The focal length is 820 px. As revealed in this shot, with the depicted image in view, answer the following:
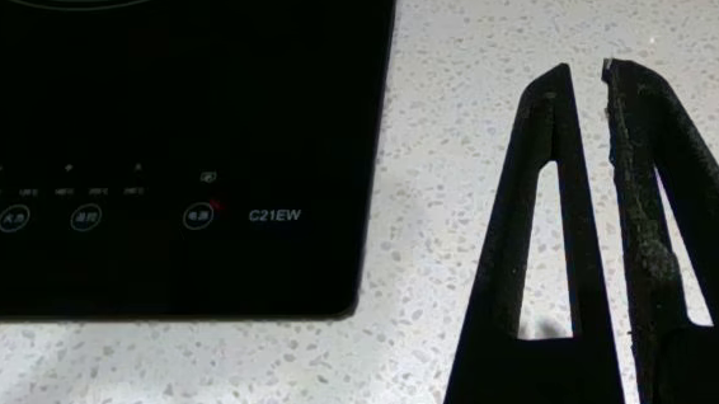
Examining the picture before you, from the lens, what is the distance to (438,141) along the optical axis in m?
0.36

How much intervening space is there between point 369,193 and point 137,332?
10.1 cm

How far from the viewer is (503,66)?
37.2cm

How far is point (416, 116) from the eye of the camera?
0.37 m

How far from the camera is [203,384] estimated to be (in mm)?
328

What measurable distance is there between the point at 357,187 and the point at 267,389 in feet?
0.28

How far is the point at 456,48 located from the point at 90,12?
0.18m

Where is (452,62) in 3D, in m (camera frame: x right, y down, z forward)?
(0.043, -0.065, 0.378)

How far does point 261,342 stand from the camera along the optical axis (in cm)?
33.1

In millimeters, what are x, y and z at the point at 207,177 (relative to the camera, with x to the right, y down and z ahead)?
(-62, -12, 368)

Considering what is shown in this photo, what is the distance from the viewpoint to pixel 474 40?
15.08 inches

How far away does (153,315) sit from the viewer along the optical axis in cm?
34.2

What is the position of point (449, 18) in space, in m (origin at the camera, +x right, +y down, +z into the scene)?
(0.043, -0.089, 0.392)

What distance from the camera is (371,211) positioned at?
34.9cm

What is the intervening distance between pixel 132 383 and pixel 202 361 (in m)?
0.03

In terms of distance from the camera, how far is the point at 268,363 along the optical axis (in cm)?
32.6

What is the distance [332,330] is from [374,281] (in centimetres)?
2.4
